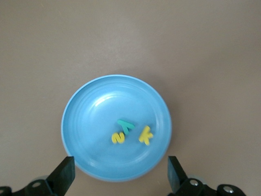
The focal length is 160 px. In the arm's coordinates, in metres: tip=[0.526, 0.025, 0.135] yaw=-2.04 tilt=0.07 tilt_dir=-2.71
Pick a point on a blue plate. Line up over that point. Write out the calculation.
Blue plate: at (98, 110)
Going straight down, the gripper lands at: (122, 123)
Gap right in the picture ≈ -0.045 m
Gap up in the picture ≈ 0.025 m
Picture right, in the arm's axes = (cos(yaw), sin(yaw)) = (cos(-2.04), sin(-2.04)) = (-0.452, -0.892)
Picture up, in the arm's axes = (-sin(yaw), cos(yaw)) = (0.892, -0.452)
Move = gap right * picture right + gap up * picture up = -0.045 * (-0.452, -0.892) + 0.025 * (0.892, -0.452) = (0.043, 0.029) m
Target = tip + move = (0.526, 0.025) + (0.043, 0.029) = (0.569, 0.054) m
Distance to move = sqrt(0.043^2 + 0.029^2) = 0.052 m
Lined up before the move (within 0.02 m)? 0.052 >= 0.02, so no
